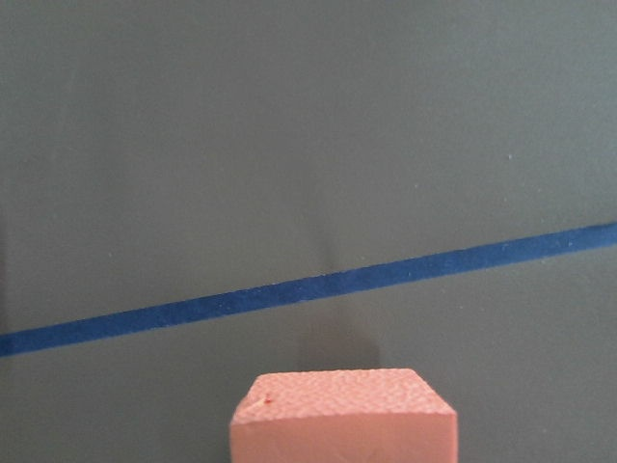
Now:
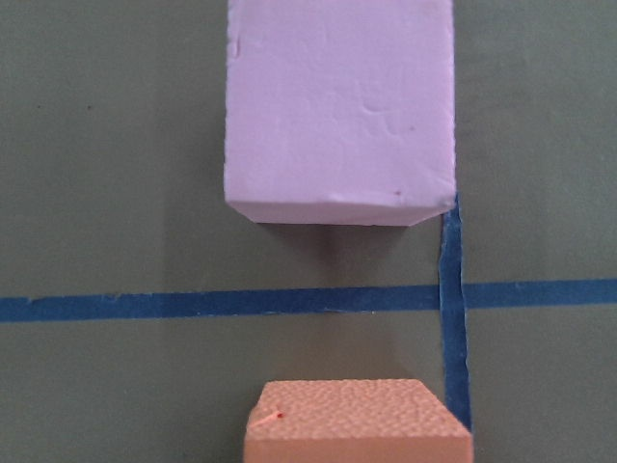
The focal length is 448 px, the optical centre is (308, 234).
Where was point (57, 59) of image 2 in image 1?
out of view
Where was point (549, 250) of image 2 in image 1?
[1, 303]
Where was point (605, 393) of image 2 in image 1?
[57, 430]
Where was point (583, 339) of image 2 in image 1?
[35, 381]
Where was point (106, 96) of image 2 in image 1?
out of view
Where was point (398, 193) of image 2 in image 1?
out of view
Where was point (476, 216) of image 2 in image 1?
out of view
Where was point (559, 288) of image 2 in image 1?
[12, 337]
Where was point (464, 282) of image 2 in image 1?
out of view
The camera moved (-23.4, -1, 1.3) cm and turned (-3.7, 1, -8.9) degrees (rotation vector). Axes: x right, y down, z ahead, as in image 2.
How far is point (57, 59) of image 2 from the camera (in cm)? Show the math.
Same point in image 1: out of view, so can't triangulate
Depth ≈ 18.5 cm
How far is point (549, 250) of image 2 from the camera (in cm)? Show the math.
Same point in image 1: (1, 303)
Lens distortion: small
Without the rotation = (1, 303) rotated by (3.7, -1, 8.9) degrees = (-14, 225)
Shift in x = -14 − 549 = -563 px
Pixels from centre = -14 − 308 = -322 px
Depth = (focal length × move right − pixels from centre × move ahead) ÷ shift = (448 × (-23.4) − (-322) × 1.3) ÷ (-563) = (-10483.2 − (-418.6)) ÷ (-563) = -10064.6 ÷ (-563) = 17.9 cm
